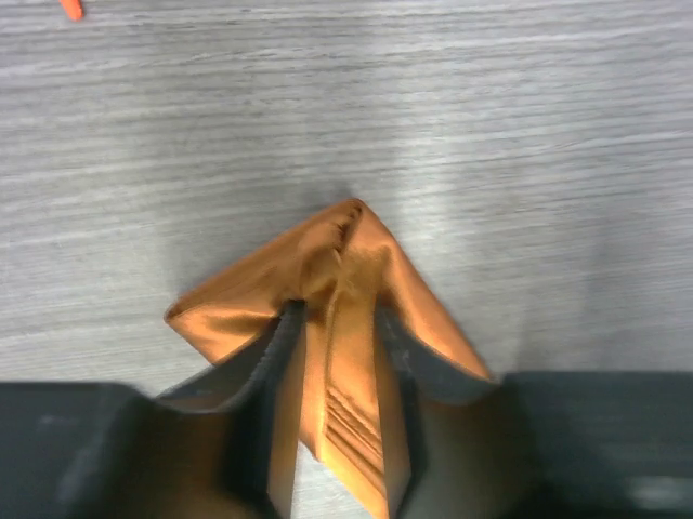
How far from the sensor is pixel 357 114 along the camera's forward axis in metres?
0.14

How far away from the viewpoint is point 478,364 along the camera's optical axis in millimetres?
176

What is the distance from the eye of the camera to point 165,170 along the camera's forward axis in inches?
5.39

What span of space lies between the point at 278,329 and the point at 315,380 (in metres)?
0.05

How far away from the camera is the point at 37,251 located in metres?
0.14

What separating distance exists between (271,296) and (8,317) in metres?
0.10

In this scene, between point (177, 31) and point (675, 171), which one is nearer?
point (177, 31)

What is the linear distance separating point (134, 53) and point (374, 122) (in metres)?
0.07

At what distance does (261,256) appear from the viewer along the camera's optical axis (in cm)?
14.8

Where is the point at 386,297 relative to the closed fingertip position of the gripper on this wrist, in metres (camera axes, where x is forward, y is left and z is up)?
(0.002, -0.017, 0.005)

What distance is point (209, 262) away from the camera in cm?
15.1

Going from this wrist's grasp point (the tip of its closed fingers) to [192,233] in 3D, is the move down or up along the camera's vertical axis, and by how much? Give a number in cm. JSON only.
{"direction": "up", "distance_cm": 2.8}

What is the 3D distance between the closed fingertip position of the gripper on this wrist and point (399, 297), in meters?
0.02

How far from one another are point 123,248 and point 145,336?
0.118 feet

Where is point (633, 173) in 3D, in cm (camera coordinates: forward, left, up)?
(15.8, -10.8, 3.3)

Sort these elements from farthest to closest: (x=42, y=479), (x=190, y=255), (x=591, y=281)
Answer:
1. (x=591, y=281)
2. (x=190, y=255)
3. (x=42, y=479)

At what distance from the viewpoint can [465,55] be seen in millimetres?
135

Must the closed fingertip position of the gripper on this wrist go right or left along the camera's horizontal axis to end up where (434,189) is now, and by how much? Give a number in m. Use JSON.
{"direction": "right", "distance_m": 0.034}

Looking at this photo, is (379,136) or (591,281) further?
(591,281)

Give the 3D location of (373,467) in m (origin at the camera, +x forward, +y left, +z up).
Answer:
(0.180, -0.011, -0.087)

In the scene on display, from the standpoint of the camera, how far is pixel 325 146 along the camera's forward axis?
0.14m

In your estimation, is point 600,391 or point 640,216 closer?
point 600,391

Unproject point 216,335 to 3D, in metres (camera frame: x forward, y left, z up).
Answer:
(0.152, 0.047, -0.026)

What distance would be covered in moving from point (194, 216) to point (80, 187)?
3.6 cm

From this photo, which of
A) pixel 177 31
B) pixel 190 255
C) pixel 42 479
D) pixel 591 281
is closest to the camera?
pixel 42 479

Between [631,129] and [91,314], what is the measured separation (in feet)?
0.68

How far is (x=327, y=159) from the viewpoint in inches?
5.60
